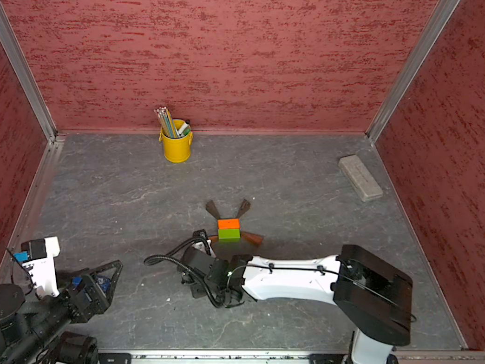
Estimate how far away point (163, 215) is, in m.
1.02
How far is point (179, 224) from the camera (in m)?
1.00
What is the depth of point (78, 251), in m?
0.94
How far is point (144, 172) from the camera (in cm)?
112.5
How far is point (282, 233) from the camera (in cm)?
98.9
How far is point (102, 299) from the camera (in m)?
0.51
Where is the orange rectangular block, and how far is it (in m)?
(223, 223), 0.972 m
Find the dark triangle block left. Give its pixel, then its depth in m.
(211, 206), 1.013 m
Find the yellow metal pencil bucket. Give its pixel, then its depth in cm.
(177, 150), 111.9 cm
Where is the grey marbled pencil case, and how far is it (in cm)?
(356, 173), 108.6 cm
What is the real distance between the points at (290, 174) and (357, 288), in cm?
68.7
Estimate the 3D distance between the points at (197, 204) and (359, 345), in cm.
57.1
